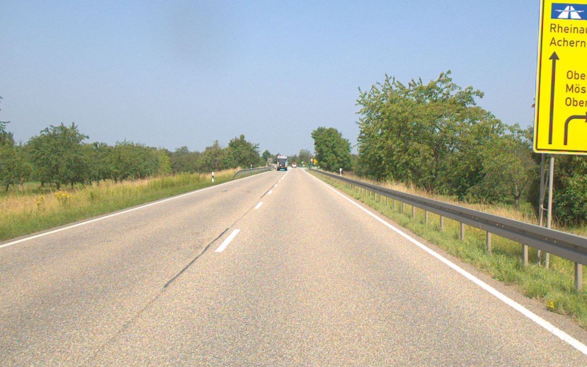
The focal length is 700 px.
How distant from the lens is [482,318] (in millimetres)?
7332

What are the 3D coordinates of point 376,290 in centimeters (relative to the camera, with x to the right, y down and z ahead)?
(103, 127, 878)

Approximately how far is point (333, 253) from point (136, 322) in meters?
5.98

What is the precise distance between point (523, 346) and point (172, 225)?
12642 millimetres

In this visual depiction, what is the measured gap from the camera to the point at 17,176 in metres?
65.1

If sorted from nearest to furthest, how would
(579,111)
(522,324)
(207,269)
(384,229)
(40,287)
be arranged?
1. (522,324)
2. (40,287)
3. (207,269)
4. (579,111)
5. (384,229)

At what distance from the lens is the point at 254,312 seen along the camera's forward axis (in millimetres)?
7484

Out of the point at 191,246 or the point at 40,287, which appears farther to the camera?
the point at 191,246

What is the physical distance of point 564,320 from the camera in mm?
7128

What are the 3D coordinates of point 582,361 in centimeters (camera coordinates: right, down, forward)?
(234, 137, 566)

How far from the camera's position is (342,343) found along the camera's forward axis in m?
6.16

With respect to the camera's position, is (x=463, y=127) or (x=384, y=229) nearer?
(x=384, y=229)

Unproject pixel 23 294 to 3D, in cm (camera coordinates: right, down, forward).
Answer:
(-311, 122, 824)

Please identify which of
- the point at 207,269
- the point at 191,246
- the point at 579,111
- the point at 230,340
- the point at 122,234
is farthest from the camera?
the point at 122,234

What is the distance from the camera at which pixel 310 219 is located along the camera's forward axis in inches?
790

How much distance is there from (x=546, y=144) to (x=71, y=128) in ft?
194

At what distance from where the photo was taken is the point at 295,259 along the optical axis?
1167 centimetres

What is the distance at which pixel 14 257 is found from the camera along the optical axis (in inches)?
451

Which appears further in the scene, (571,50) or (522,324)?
(571,50)

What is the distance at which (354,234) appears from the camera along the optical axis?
634 inches

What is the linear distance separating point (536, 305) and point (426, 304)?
124 centimetres

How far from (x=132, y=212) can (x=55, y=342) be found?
51.8ft

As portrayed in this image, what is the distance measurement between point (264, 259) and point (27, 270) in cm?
360
